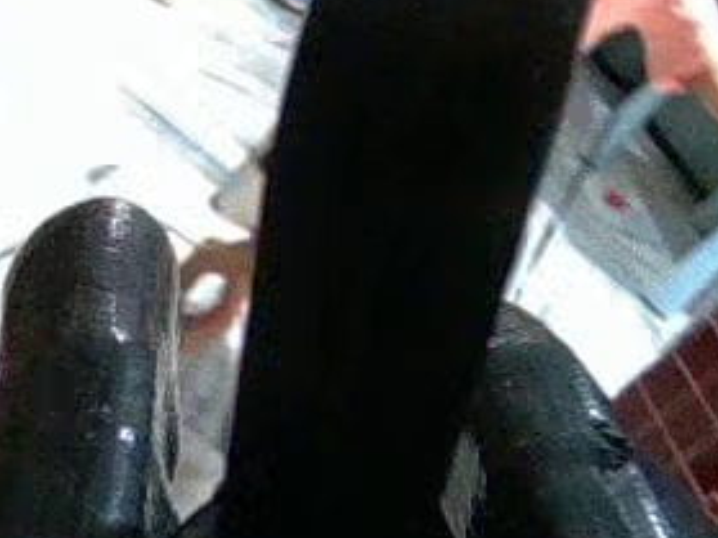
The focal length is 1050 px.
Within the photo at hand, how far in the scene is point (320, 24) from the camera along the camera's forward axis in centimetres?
6.2

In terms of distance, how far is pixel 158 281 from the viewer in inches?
3.48

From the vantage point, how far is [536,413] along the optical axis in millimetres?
72

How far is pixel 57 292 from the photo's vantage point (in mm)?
80

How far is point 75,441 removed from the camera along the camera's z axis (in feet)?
0.212

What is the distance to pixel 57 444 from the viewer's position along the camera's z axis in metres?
0.064

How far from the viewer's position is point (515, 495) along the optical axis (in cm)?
6.8

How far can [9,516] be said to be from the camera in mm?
59
